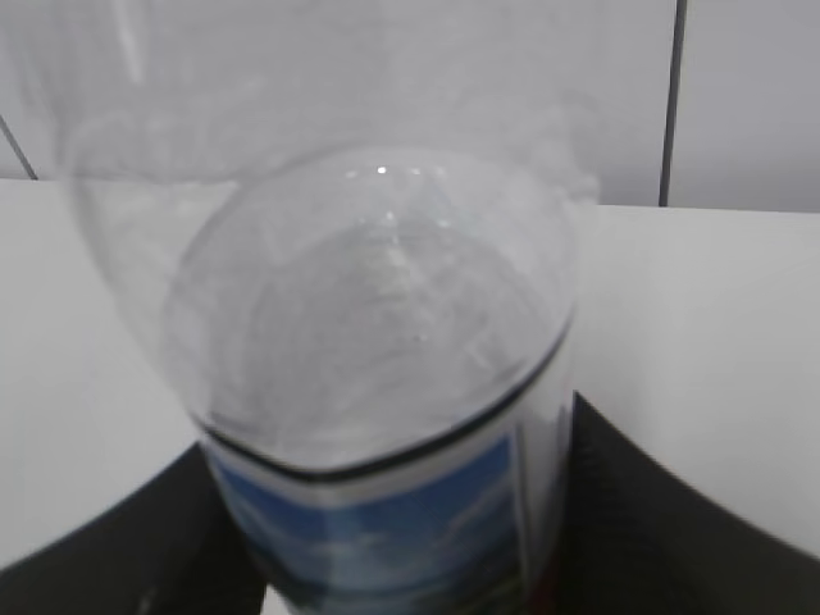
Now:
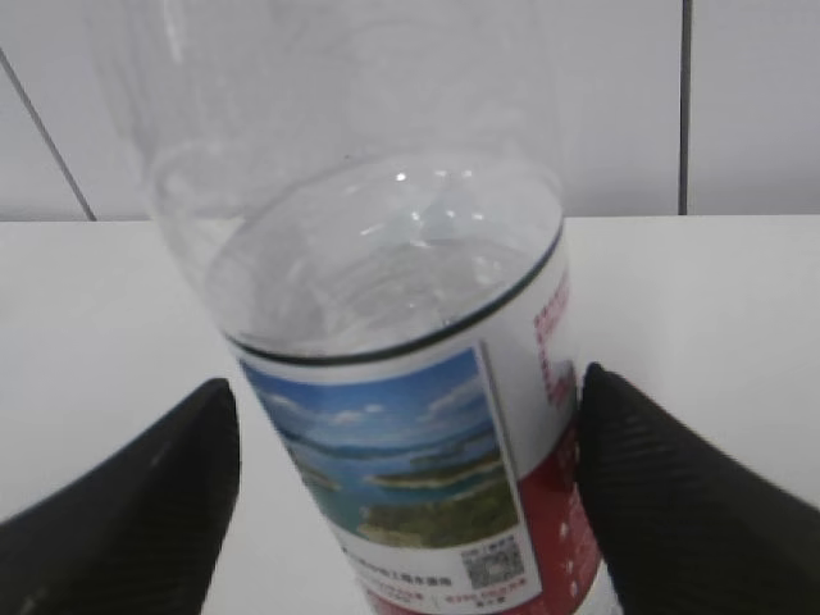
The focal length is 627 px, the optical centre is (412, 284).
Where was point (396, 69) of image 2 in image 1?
[370, 42]
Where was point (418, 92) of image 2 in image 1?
[393, 69]
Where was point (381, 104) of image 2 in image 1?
[352, 79]
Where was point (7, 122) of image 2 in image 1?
out of view
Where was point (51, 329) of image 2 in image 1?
out of view
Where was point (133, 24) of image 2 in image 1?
out of view
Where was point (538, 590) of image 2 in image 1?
out of view
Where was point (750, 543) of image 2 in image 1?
on the gripper
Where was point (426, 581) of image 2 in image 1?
out of view
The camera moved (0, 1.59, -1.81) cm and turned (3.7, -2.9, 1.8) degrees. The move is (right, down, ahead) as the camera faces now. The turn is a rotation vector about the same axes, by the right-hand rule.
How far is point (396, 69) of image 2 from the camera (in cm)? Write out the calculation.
In image 1: (370, 42)
Lens distortion: small
Without the rotation = (370, 42) rotated by (-3.7, 2.9, -1.8) degrees = (396, 89)
Shift in y = 89 − 69 = 20 px
Pixels from centre = 89 − 284 = -195 px
Depth = (focal length × move down − pixels from centre × move ahead) ÷ shift = (627 × 1.59 − (-195) × (-1.81)) ÷ 20 = (996.93 − 352.95) ÷ 20 = 643.98 ÷ 20 = 32.2 cm
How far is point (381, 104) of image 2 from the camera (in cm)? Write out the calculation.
In image 1: (352, 79)
Lens distortion: small
Without the rotation = (352, 79) rotated by (-3.7, 2.9, -1.8) degrees = (379, 125)
Shift in y = 125 − 104 = 21 px
Pixels from centre = 125 − 284 = -159 px
Depth = (focal length × move down − pixels from centre × move ahead) ÷ shift = (627 × 1.59 − (-159) × (-1.81)) ÷ 21 = (996.93 − 287.79) ÷ 21 = 709.14 ÷ 21 = 33.8 cm
